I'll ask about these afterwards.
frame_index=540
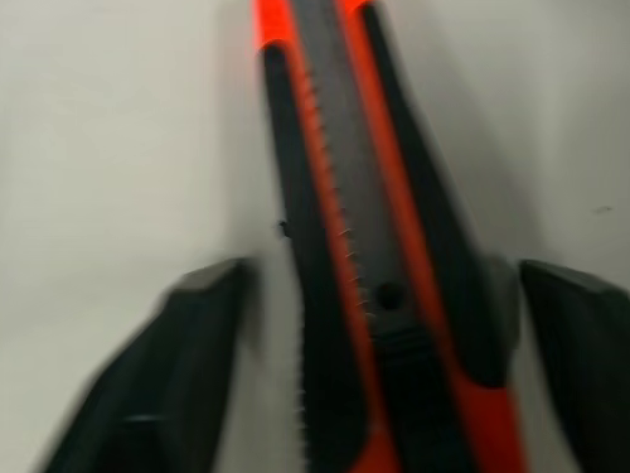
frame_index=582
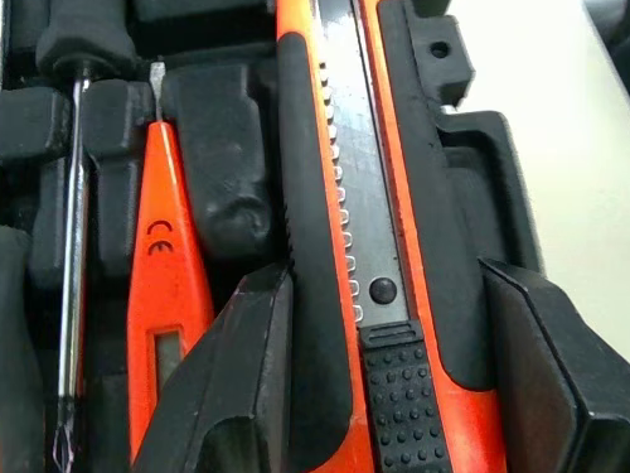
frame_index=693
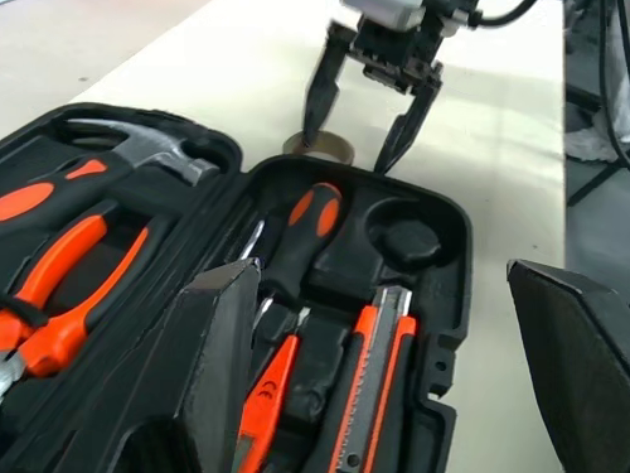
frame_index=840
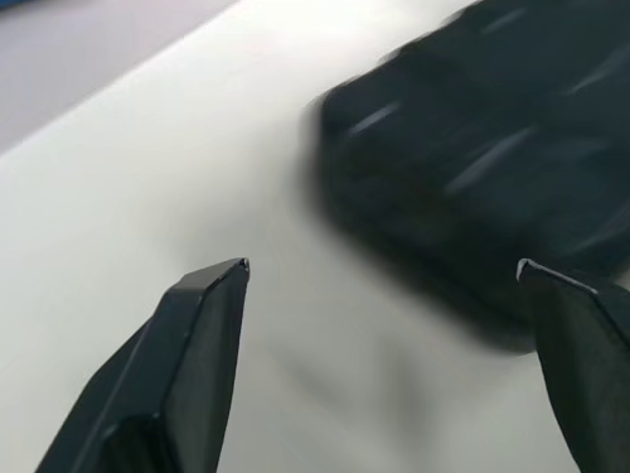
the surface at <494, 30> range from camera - 21.3 centimetres
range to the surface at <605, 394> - 6.7 centimetres
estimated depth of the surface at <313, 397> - 16.3 centimetres
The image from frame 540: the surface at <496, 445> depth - 7.7 centimetres
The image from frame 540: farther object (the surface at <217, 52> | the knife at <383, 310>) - The surface at <217, 52>
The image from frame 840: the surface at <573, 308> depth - 7.7 centimetres
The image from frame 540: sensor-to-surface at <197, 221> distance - 10.9 centimetres
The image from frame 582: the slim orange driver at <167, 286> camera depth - 10.0 centimetres
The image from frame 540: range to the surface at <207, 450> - 7.7 centimetres
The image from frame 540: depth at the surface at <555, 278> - 8.7 centimetres
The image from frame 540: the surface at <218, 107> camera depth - 11.6 centimetres
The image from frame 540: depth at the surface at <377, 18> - 10.2 centimetres
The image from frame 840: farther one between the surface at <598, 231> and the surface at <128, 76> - The surface at <128, 76>
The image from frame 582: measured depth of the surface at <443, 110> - 10.8 centimetres
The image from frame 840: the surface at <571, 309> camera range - 7.8 centimetres
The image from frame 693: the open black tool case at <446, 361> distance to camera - 22.2 centimetres
